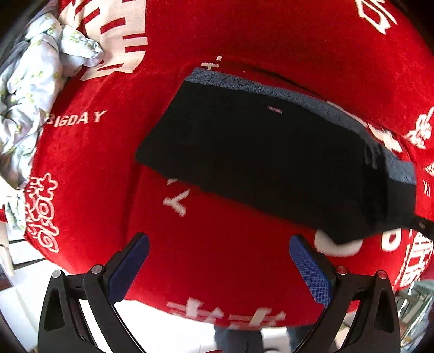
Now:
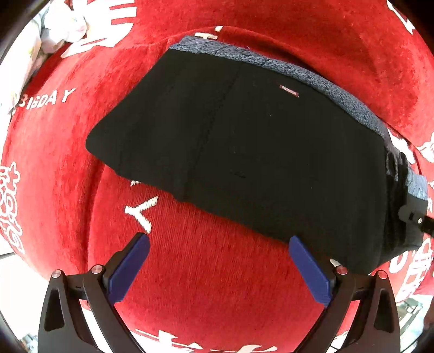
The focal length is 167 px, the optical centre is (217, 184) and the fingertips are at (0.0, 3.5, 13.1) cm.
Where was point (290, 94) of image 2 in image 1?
[276, 112]
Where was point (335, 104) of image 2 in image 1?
[312, 113]
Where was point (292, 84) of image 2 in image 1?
[278, 103]
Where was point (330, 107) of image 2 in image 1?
[308, 115]
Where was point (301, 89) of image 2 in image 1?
[284, 106]
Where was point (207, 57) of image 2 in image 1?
[215, 88]
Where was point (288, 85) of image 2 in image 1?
[275, 104]
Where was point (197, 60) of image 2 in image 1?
[206, 87]
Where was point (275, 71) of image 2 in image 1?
[265, 95]
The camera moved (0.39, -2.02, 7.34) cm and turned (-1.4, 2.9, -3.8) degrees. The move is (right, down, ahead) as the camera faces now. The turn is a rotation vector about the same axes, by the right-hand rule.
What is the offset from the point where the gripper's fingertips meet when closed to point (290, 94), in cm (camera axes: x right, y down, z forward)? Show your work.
Match in image 1: (276, 112)
Lens distortion: too large to triangulate
Depth ≈ 13.6 cm
Right of the camera ≈ 7.2 cm
Down from the camera ≈ -8.9 cm
Offset = (right, down, depth) - fingertips = (7.2, -8.9, 13.6) - (0.0, 3.5, 13.1) = (7.2, -12.4, 0.5) cm
Would the fingertips close on that exact spot? no
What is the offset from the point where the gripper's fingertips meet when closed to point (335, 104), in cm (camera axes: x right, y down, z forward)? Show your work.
Match in image 1: (312, 113)
Lens distortion: too large to triangulate
Depth ≈ 13.9 cm
Right of the camera ≈ 13.5 cm
Down from the camera ≈ -9.1 cm
Offset = (right, down, depth) - fingertips = (13.5, -9.1, 13.9) - (0.0, 3.5, 13.1) = (13.5, -12.6, 0.8) cm
Would the fingertips close on that exact spot? no
